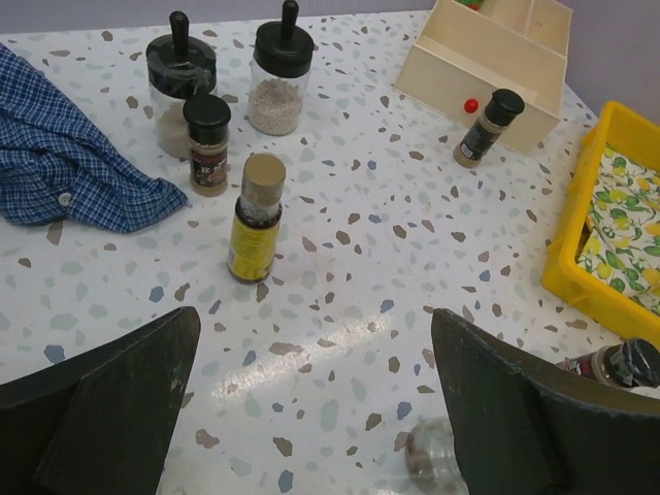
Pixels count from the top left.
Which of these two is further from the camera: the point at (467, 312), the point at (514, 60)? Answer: the point at (514, 60)
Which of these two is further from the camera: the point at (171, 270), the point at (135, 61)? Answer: the point at (135, 61)
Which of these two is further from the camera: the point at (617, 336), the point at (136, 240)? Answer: the point at (617, 336)
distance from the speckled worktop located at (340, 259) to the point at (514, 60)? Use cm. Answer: 48.2 cm
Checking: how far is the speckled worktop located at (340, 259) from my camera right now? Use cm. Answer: 43.3 cm
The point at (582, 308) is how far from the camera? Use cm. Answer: 47.6 cm
